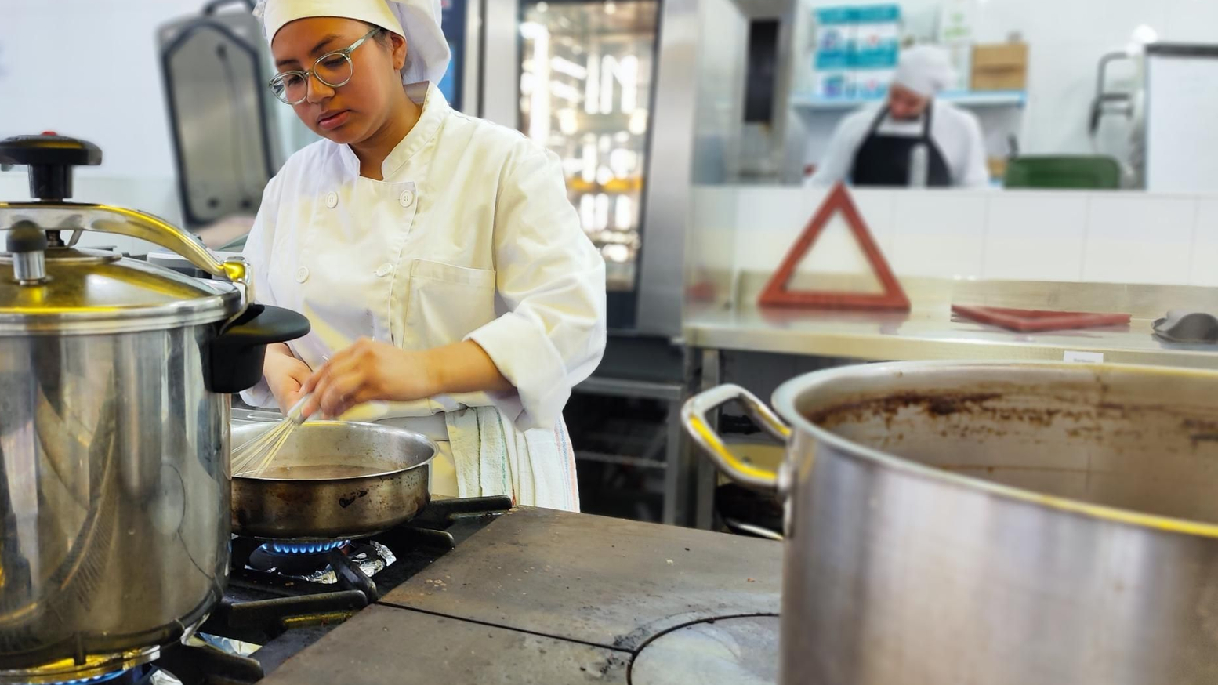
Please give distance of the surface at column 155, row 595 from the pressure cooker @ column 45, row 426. 0.149m.
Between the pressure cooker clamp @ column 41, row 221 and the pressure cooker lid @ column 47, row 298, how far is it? 0.088m.
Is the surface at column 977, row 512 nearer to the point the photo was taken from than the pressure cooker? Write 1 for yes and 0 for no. 1
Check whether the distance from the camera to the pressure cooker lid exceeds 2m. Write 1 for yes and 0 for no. 0
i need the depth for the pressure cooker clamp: 0.926m.
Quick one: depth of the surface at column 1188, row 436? 0.893m.
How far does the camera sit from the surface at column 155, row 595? 0.920m.
